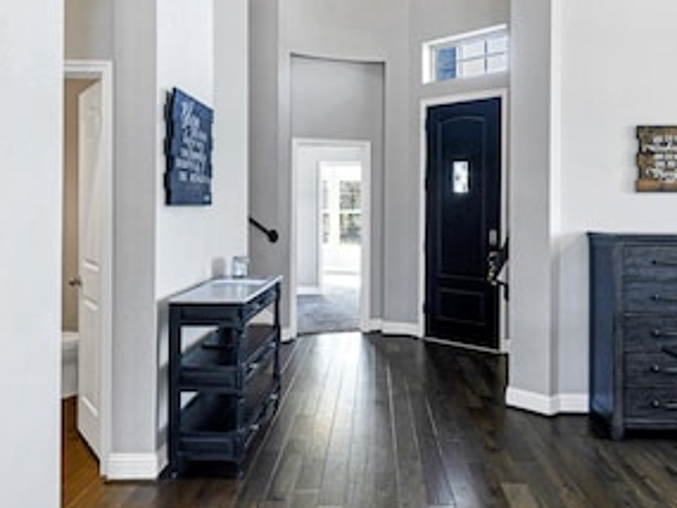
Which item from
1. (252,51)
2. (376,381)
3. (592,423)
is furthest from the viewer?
(252,51)

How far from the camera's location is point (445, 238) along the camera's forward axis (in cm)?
674

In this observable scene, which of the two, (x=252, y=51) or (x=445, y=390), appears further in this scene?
(x=252, y=51)

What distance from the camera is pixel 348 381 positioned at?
5.36m

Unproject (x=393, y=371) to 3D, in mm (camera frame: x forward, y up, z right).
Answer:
(5646, -965, 469)

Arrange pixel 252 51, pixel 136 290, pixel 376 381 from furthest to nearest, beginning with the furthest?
pixel 252 51 > pixel 376 381 > pixel 136 290

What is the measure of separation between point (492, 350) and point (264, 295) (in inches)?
119

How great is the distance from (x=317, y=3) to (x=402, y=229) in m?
2.48

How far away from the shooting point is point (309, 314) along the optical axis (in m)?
8.43

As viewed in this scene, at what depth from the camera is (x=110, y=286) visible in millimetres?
3431

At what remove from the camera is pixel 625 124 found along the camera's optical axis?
14.6 ft

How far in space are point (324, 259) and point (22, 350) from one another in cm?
907

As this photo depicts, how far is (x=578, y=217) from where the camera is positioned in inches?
177

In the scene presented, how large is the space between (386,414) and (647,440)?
161 centimetres

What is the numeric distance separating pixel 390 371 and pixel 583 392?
164cm

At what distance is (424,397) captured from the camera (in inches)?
193

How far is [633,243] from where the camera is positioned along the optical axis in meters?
4.05

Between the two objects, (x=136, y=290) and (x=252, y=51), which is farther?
(x=252, y=51)

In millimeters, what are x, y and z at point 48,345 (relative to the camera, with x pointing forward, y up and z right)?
(2341, -302, -967)

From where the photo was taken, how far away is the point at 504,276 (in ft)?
19.5

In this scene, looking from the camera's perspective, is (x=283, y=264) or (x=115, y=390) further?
(x=283, y=264)

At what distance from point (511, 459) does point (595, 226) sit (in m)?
1.71

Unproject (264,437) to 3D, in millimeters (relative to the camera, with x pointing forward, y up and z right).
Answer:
(4077, -1076, -422)
